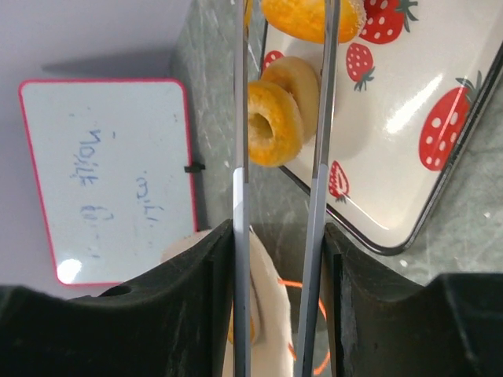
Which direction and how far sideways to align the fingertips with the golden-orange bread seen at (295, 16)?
0.7 centimeters to the right
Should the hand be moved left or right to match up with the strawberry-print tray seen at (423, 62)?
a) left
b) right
b)
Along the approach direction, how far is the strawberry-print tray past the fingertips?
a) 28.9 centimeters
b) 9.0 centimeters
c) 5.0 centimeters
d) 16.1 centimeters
d)
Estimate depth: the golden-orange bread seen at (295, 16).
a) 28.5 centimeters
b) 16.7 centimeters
a)
